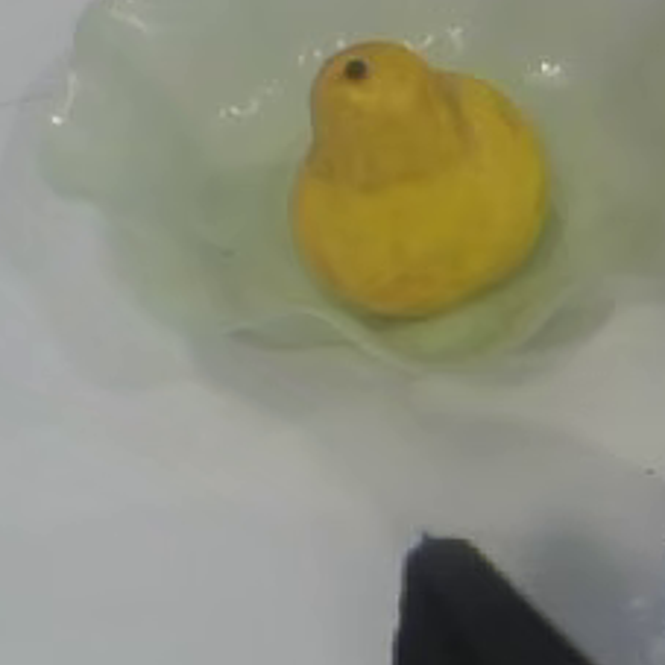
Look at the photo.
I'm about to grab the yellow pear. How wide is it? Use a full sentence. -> The span of the yellow pear from edge to edge is 7 centimeters.
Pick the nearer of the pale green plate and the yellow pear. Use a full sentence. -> Between the pale green plate and the yellow pear, the one that comes first in depth is the yellow pear.
